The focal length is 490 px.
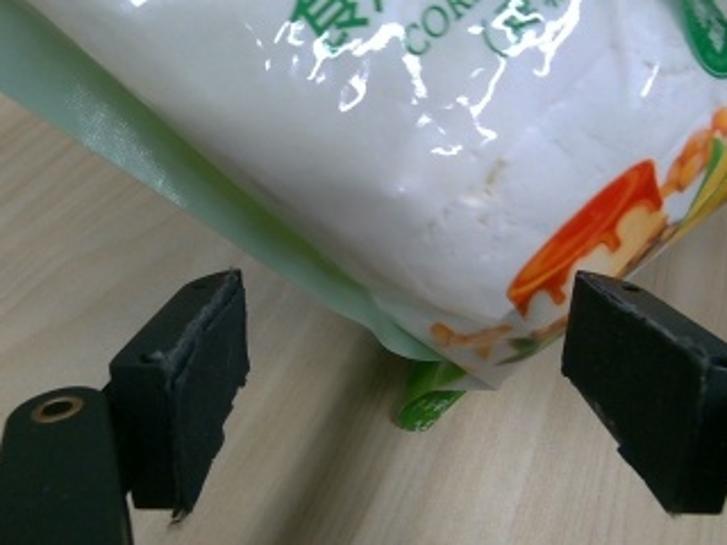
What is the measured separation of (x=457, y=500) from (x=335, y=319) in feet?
0.218

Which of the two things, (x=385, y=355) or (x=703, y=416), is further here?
(x=385, y=355)

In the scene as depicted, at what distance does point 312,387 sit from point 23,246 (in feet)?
0.339

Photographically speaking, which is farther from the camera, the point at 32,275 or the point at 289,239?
the point at 32,275

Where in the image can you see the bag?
[428, 148]

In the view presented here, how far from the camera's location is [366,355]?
16.0 centimetres

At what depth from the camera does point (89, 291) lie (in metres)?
0.153

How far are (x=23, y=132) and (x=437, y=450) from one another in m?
0.184

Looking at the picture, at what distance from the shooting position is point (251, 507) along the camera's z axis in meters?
0.131

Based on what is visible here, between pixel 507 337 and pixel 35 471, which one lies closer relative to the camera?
pixel 35 471

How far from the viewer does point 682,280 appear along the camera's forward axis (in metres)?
0.207

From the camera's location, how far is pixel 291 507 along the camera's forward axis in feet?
0.435

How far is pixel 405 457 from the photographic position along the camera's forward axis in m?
0.146

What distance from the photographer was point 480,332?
113mm

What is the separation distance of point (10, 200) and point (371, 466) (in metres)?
0.147

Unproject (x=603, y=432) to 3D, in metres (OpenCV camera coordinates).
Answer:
(0.079, 0.053, 0.162)

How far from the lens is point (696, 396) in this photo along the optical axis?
0.064m

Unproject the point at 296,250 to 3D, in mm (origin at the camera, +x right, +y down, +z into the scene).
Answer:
(-16, -5, 114)
